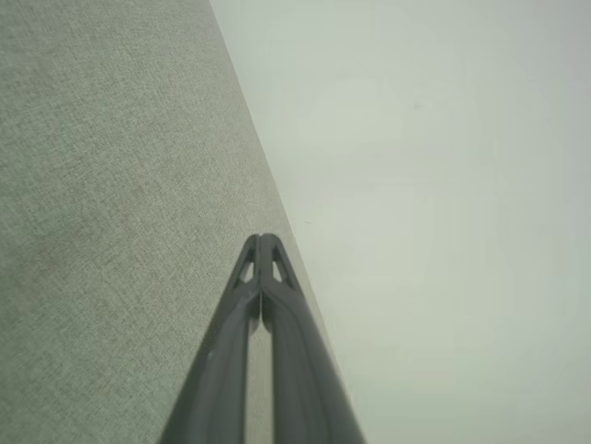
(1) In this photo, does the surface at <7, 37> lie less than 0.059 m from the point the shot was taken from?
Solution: no
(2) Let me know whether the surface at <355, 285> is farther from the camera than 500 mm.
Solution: yes
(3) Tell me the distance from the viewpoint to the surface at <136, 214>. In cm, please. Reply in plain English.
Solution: From the lens, the surface at <136, 214> is about 18.0 cm away.
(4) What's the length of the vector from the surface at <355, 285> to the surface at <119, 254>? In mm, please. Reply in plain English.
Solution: The distance separating the surface at <355, 285> and the surface at <119, 254> is roughly 629 mm.
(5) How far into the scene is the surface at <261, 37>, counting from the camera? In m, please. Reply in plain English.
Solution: The distance from the camera to the surface at <261, 37> is 0.500 m.
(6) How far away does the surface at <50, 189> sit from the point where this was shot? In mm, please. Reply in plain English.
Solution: The surface at <50, 189> has a depth from the camera of 131 mm.
